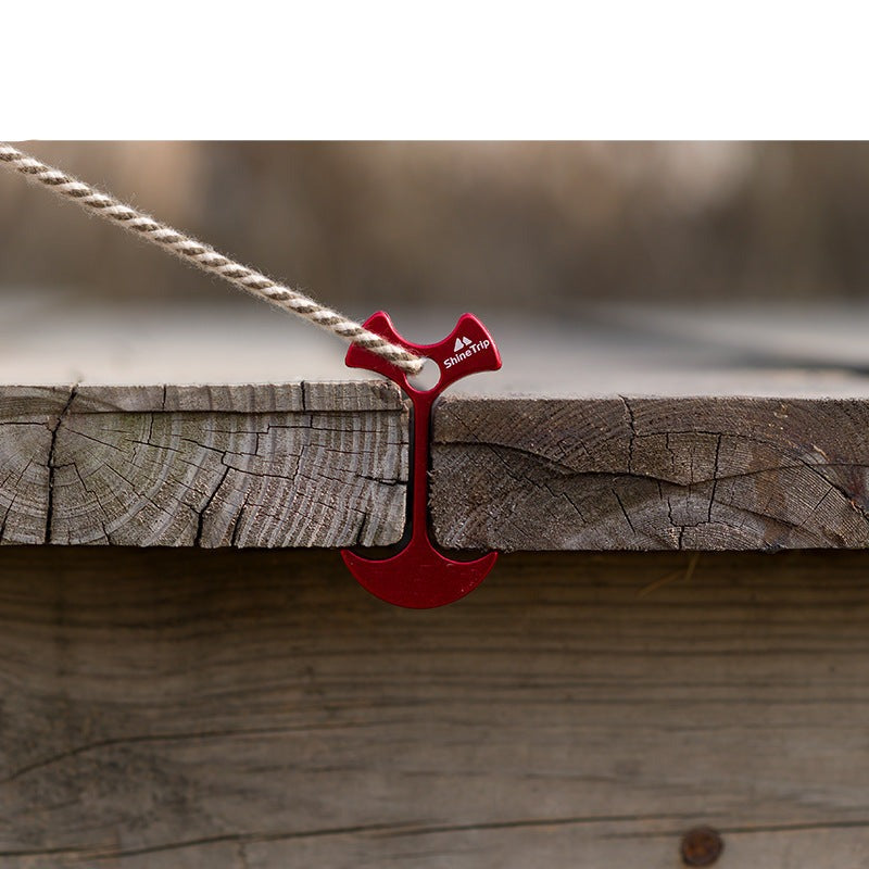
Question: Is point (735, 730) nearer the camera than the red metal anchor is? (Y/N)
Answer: N

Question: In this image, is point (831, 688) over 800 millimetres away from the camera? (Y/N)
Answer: N

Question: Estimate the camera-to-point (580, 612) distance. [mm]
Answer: 350 millimetres

